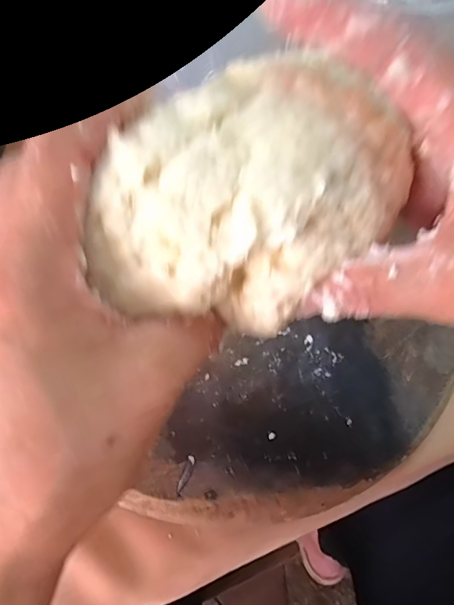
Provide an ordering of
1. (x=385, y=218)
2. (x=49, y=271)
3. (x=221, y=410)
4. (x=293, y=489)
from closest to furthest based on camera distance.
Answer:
(x=49, y=271) < (x=385, y=218) < (x=293, y=489) < (x=221, y=410)

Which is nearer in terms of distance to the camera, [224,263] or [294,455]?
[224,263]

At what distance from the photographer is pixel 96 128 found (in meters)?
0.12

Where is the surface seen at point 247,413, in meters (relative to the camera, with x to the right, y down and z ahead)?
(0.013, 0.071, 0.267)

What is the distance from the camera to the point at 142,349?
121mm

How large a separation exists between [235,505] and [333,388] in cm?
9.6

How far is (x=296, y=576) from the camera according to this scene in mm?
843

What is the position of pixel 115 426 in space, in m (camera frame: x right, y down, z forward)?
(-0.030, 0.033, 0.112)

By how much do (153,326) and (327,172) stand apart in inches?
2.70

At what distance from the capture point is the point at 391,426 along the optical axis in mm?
264

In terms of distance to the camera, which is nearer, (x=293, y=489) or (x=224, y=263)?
(x=224, y=263)

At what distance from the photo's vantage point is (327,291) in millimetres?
135

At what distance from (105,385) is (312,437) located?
18.0 cm

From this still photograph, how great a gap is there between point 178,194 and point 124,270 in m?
0.03

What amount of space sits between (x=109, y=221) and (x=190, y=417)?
17.4cm

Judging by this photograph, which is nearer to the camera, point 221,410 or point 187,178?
point 187,178

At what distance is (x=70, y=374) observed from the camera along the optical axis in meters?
0.11

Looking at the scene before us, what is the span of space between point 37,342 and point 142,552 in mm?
203

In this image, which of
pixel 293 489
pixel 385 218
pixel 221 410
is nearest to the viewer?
pixel 385 218

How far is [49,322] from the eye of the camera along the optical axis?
10.9cm

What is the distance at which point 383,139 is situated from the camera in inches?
5.17

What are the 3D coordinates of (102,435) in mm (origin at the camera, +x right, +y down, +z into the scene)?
(-33, 35, 110)

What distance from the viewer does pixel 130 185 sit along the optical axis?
0.385ft
